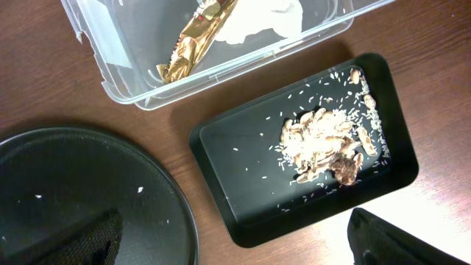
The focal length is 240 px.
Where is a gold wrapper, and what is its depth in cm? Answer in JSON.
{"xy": [203, 26], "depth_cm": 27.9}
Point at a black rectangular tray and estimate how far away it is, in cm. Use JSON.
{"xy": [268, 205], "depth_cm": 35.7}
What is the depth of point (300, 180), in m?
0.352
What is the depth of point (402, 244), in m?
0.065
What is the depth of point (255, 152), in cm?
34.7
